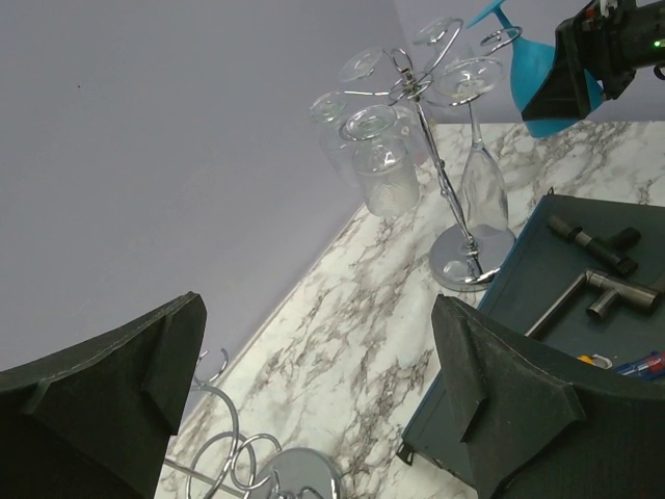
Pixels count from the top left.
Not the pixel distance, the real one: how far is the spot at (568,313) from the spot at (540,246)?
Around 12.0 centimeters, point to point.
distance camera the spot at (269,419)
It's 65.4 centimeters away.
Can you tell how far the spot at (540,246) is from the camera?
Its depth is about 59.1 centimeters.
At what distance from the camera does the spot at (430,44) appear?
The depth is 52.7 centimeters.
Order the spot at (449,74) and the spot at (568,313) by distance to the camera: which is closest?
The spot at (449,74), it seems.
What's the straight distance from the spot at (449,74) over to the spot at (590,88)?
Straight line: 15.8 centimeters.
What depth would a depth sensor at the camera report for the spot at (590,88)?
Roughly 42.7 centimeters from the viewpoint.
